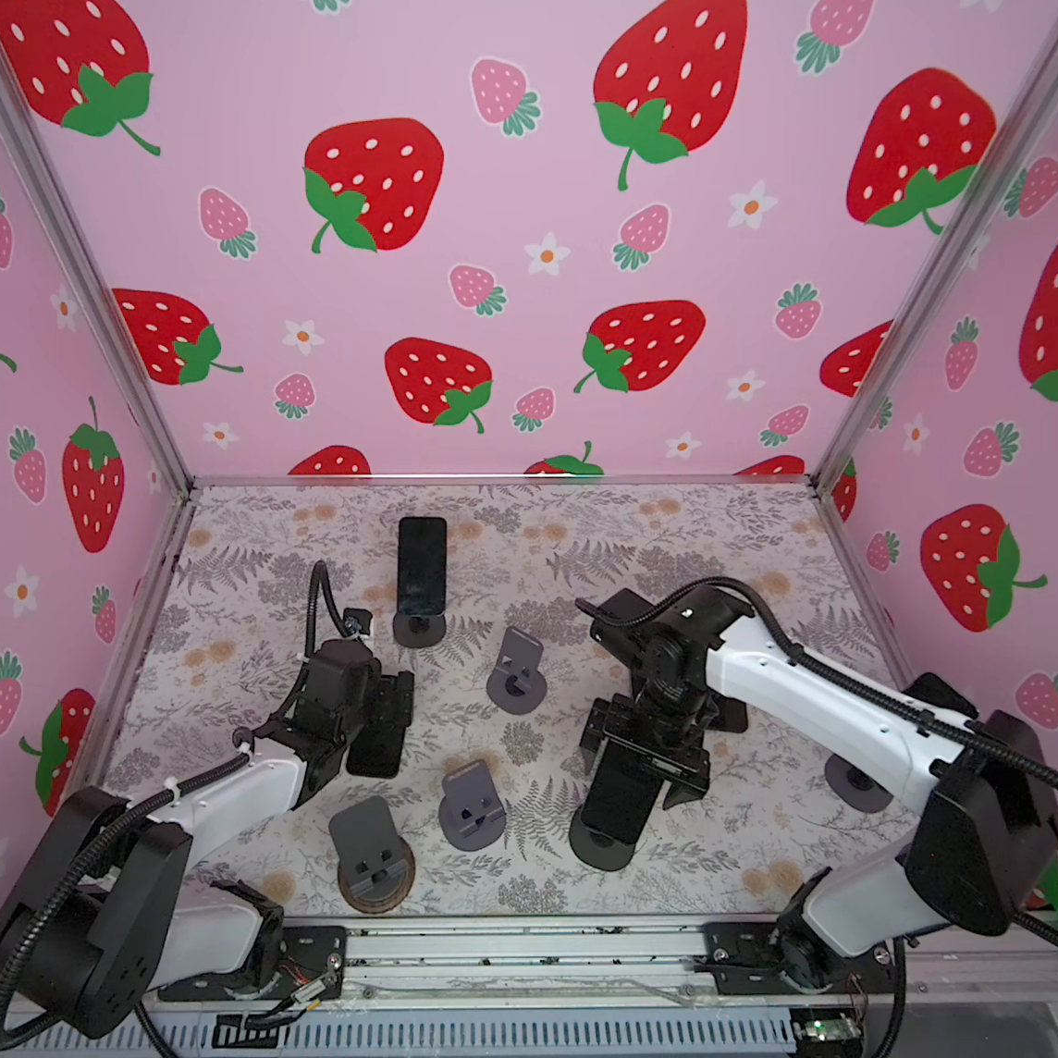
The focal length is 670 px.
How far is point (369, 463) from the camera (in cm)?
125.4
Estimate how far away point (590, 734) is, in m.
0.72
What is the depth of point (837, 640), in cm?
102.8
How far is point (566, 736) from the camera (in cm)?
92.9
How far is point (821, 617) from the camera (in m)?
1.05
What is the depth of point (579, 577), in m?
1.10
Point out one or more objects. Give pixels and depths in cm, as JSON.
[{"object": "back phone on stand", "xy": [422, 542], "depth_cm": 99.1}, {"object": "grey front middle stand", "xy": [472, 815], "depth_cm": 80.7}, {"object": "wooden base grey stand", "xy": [377, 868], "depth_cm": 76.0}, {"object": "middle grey round stand", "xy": [517, 684], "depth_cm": 91.4}, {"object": "back black round stand", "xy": [411, 629], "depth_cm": 103.3}, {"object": "aluminium base rail", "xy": [723, 979], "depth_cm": 73.8}]
